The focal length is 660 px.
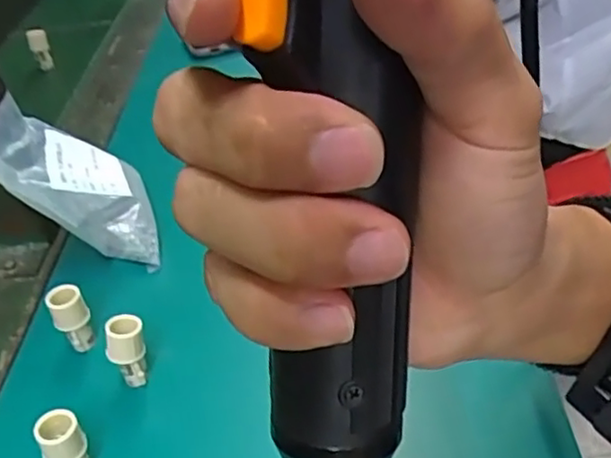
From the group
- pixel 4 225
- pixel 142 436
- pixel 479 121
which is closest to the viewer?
pixel 479 121

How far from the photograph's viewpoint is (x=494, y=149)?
0.137m

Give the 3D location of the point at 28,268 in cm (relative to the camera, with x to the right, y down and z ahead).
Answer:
(-18.9, 2.7, 45.6)

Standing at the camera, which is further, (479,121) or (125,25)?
(125,25)

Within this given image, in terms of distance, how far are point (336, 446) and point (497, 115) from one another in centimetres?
8.1

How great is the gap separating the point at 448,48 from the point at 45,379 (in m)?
0.335

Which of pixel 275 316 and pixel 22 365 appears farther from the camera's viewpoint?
pixel 22 365

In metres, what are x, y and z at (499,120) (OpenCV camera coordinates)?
(0.039, -0.022, 0.133)

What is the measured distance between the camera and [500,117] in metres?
0.133

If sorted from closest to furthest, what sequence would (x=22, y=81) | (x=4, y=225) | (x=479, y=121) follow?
1. (x=479, y=121)
2. (x=4, y=225)
3. (x=22, y=81)

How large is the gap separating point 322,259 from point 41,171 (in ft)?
1.156

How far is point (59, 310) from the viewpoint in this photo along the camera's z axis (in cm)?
37.4

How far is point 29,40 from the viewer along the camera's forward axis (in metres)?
0.721

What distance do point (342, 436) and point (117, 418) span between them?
244mm

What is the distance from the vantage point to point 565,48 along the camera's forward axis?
81.3 cm

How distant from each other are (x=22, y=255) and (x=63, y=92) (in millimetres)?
345

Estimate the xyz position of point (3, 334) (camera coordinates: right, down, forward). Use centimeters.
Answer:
(-18.7, 6.5, 41.4)

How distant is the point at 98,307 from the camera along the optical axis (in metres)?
0.453

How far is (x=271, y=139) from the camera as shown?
12.2 centimetres

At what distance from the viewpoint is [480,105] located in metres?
0.131

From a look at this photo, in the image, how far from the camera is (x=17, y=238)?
1.535ft

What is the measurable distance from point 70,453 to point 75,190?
0.583ft

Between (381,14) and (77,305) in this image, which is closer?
(381,14)
